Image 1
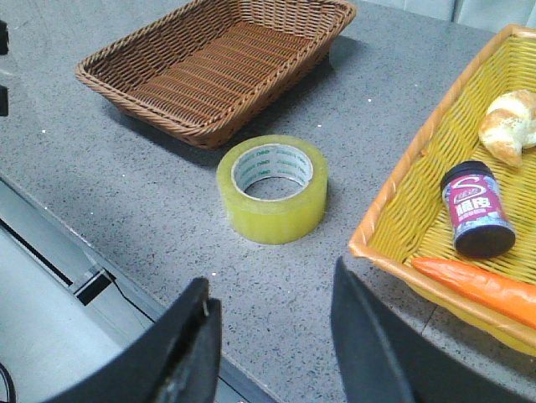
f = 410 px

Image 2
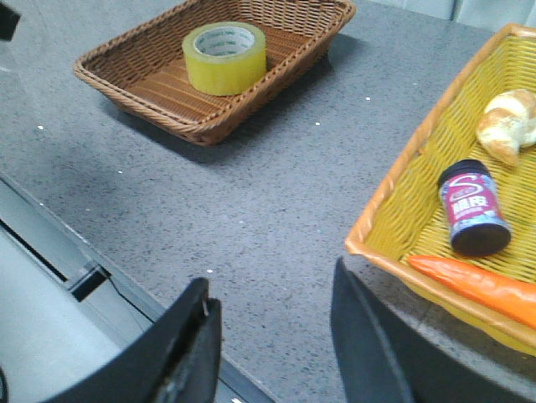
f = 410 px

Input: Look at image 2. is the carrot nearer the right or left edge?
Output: Right.
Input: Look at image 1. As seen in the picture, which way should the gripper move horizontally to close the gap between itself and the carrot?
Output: Right.
